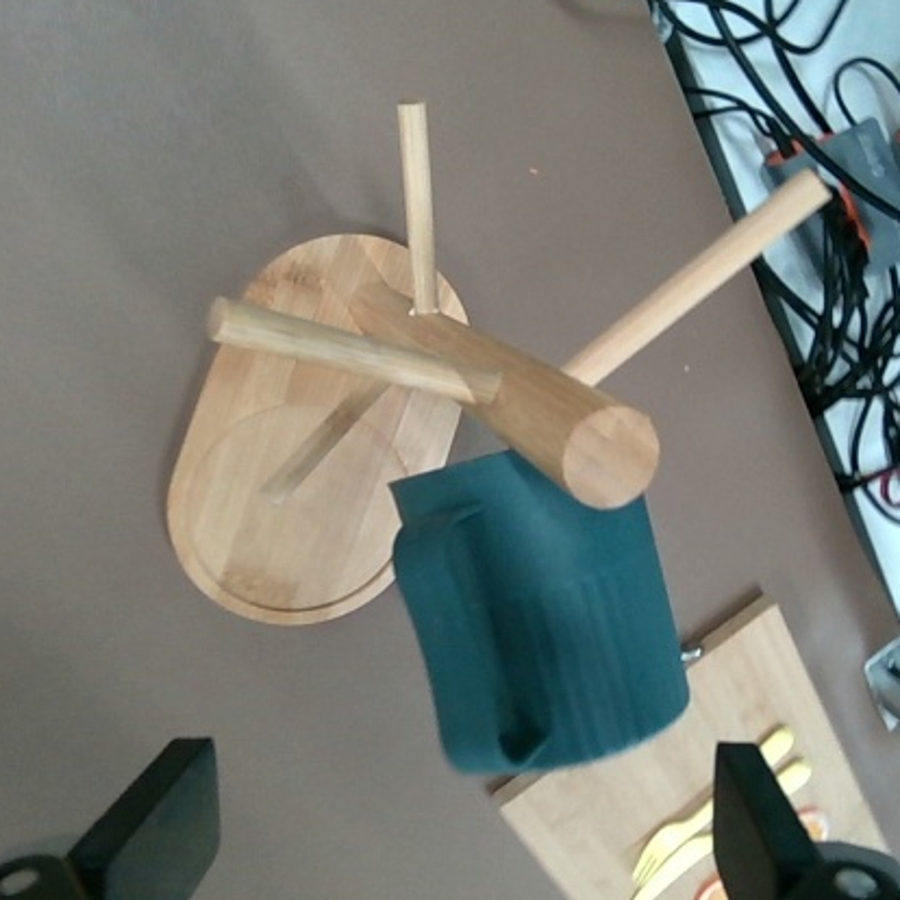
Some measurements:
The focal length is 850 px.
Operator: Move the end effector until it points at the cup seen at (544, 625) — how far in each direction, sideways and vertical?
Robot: 0.018 m to the right; 0.012 m up
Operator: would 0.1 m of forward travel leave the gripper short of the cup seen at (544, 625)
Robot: no
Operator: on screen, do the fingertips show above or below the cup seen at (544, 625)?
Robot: below
